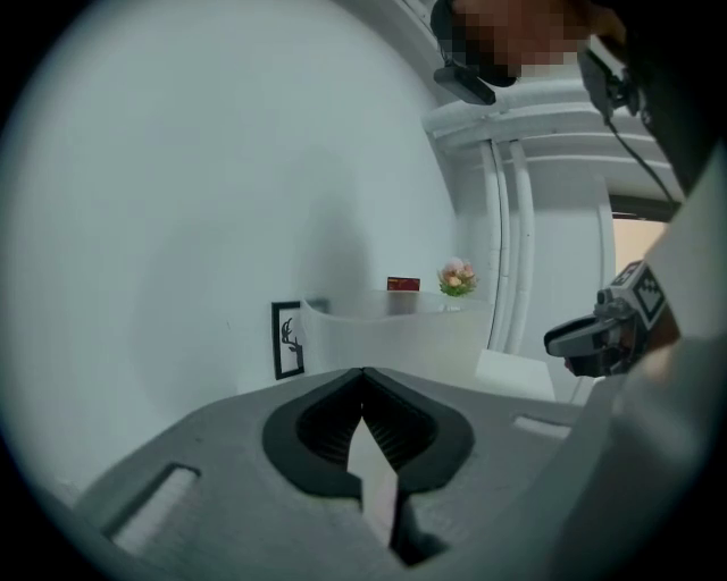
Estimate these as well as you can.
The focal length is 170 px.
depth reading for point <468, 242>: 45.8 inches
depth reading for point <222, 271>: 11.2 inches
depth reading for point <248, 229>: 12.2 inches
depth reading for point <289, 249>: 15.0 inches
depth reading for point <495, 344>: 33.5 inches
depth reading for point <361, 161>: 19.8 inches
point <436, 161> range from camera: 36.0 inches
